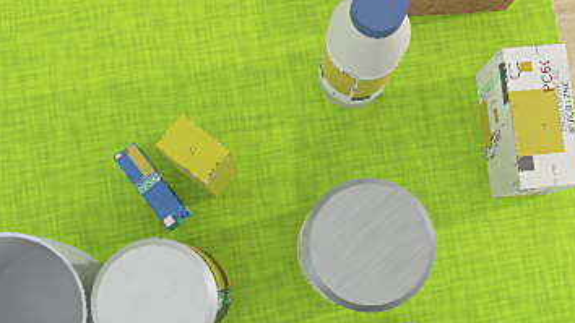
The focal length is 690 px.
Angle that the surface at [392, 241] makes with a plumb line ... 90 degrees
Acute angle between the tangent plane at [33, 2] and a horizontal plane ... 0 degrees
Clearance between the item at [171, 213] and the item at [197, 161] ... 1 centimeter
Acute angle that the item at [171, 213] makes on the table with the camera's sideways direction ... 52 degrees
